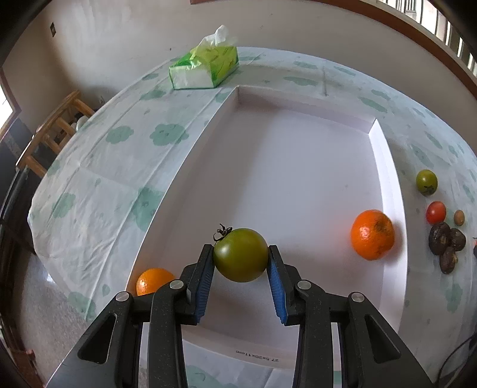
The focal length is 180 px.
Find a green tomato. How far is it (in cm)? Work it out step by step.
Pixel: (240, 254)
Edge pixels: (235, 282), (243, 228)
Size in pixels = √((243 - 235)² + (282 - 228)²) = 55 px
True size ≈ 3.4 cm
Distance from the camera = focal length × true size / size in pixels = 180 × 3.4 / 55 = 11.1 cm
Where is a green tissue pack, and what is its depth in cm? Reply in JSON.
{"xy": [206, 69], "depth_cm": 25.0}
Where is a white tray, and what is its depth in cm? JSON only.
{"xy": [388, 167], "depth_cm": 15.5}
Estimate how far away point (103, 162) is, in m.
0.213
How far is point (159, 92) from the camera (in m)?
0.299
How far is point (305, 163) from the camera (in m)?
0.182
